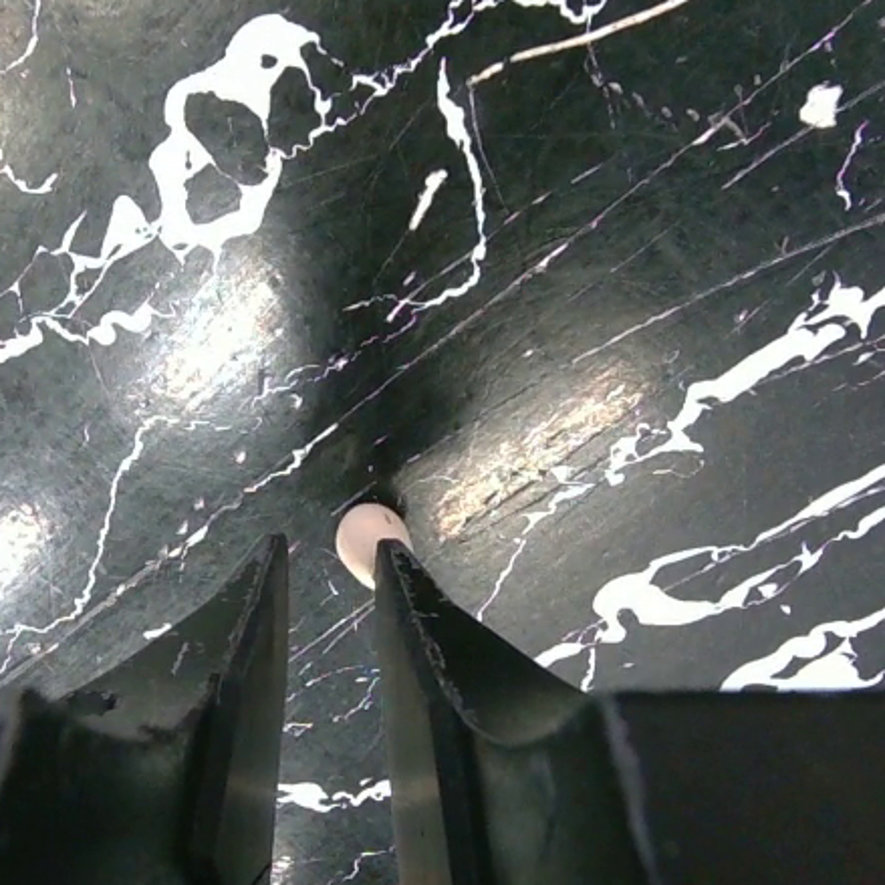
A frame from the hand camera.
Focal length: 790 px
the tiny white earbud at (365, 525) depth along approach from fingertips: 0.01 m
